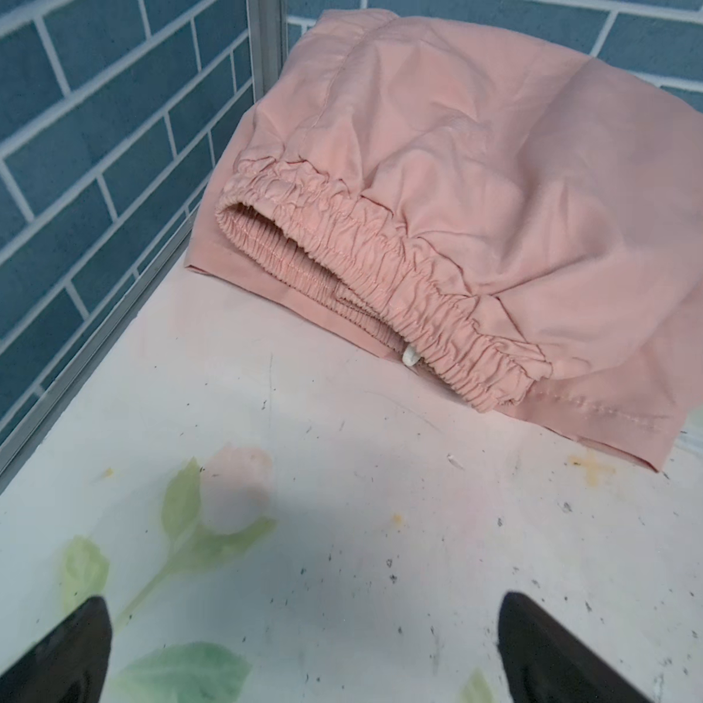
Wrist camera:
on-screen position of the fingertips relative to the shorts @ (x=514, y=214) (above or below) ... Below
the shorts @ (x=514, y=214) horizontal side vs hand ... Right
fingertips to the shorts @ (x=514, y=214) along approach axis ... 16.6 centimeters
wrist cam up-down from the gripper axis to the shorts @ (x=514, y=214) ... Up by 6.8 centimeters
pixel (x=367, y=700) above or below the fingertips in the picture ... Below
